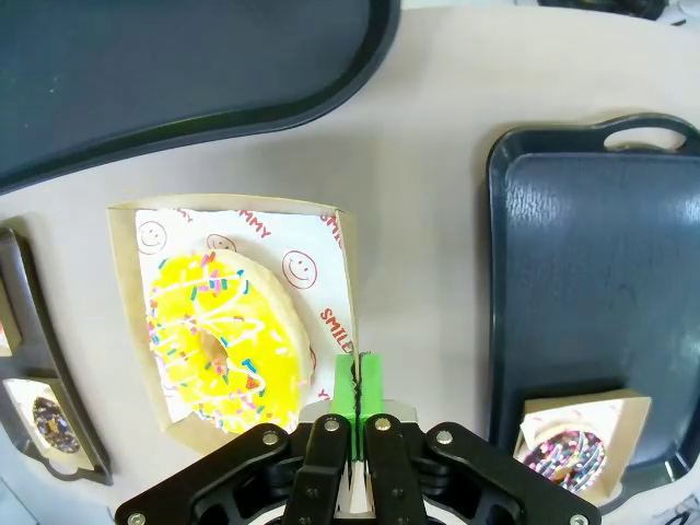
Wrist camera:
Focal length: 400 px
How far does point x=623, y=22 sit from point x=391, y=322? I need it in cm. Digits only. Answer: 33.0
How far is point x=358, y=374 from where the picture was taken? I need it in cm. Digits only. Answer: 13.1
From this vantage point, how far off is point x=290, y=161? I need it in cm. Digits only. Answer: 29.9
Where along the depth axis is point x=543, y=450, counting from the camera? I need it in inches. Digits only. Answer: 12.0
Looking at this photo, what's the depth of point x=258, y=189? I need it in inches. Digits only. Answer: 12.2
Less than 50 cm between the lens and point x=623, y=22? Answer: Yes.
